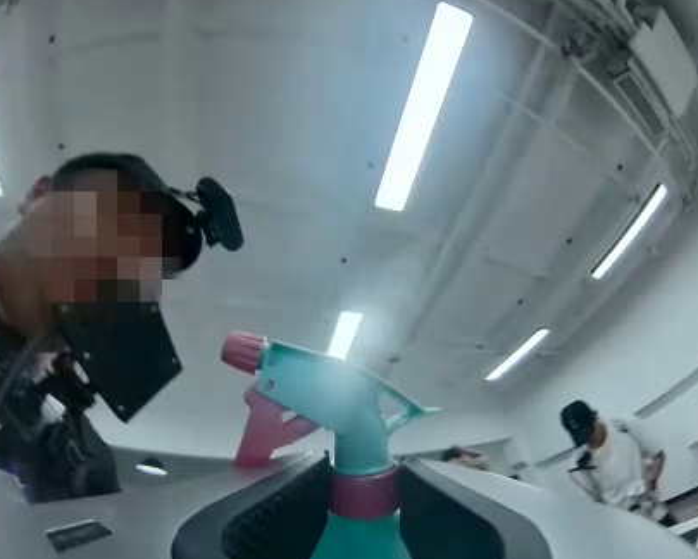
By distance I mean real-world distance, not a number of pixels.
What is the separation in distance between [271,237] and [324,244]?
61.7cm

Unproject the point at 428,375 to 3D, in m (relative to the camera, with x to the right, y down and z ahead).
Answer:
(1.558, 1.855, 4.720)

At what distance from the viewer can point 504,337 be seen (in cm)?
393.3

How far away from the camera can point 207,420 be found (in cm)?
346.3

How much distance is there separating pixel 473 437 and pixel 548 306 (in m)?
2.971

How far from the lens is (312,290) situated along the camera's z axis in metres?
3.462

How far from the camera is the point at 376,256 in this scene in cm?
314.1

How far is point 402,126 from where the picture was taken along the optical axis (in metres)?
1.450

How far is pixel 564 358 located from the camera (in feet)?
12.503

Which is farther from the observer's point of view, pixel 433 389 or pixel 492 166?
pixel 433 389

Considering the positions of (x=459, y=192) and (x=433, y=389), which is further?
(x=433, y=389)

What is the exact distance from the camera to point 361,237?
117.57 inches

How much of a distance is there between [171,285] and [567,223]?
5.318m

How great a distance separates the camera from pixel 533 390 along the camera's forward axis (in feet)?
14.092

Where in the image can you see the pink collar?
(366, 492)

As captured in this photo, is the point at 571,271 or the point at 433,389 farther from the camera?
the point at 433,389

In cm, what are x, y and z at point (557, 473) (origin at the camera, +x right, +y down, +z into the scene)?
(401.2, 356.9, 324.0)

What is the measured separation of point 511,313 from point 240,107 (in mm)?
4396
